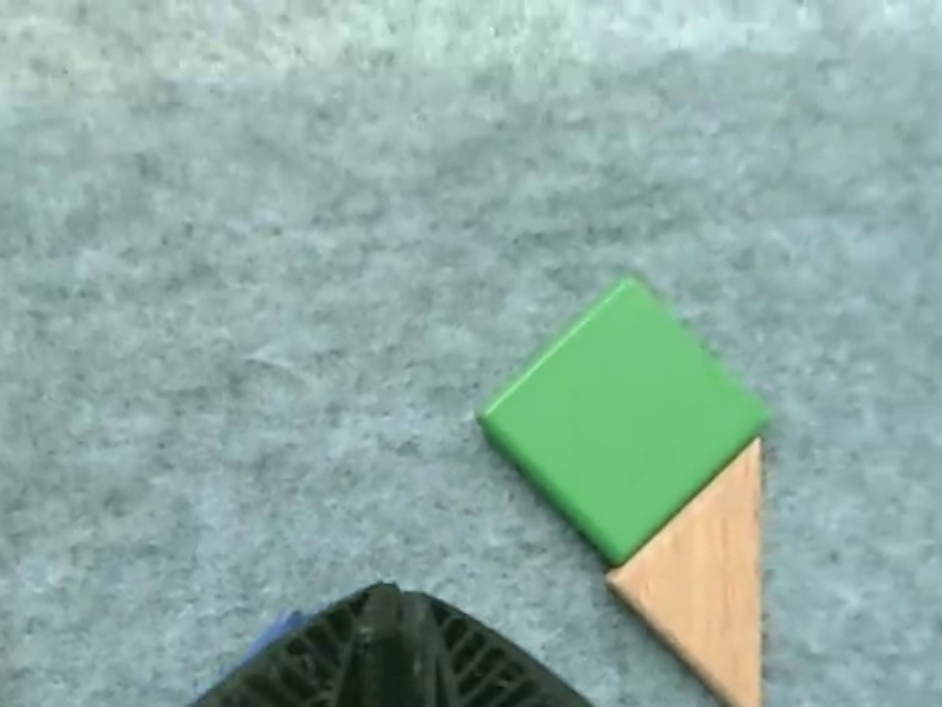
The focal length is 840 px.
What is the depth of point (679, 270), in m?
0.150
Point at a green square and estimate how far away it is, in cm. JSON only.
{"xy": [625, 414], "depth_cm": 14.0}
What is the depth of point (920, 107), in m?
0.153
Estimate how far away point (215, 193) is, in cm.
15.1
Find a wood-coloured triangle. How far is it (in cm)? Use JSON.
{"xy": [711, 591], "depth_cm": 13.7}
